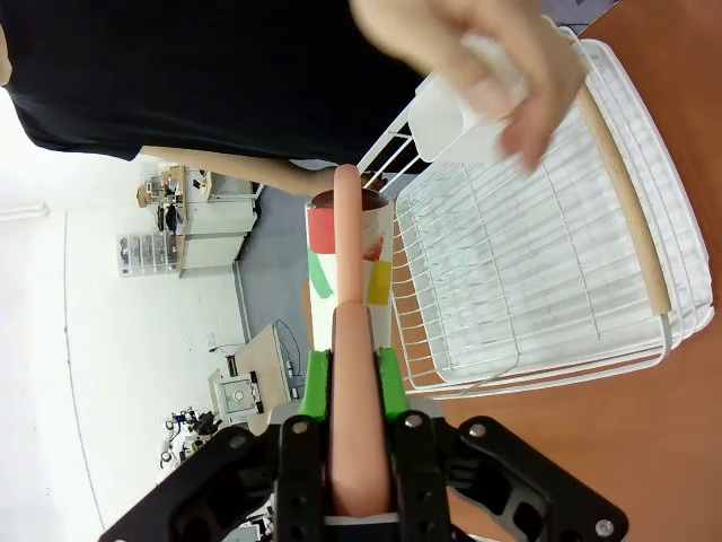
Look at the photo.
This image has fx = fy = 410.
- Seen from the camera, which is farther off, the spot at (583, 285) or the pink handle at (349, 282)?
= spot at (583, 285)
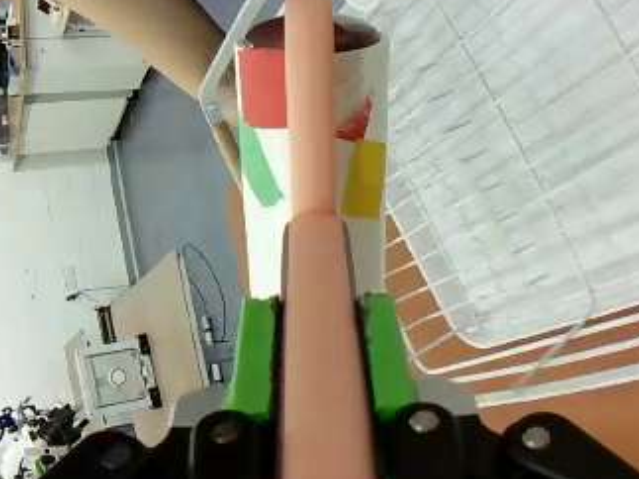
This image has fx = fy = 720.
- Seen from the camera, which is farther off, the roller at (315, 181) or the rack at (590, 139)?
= rack
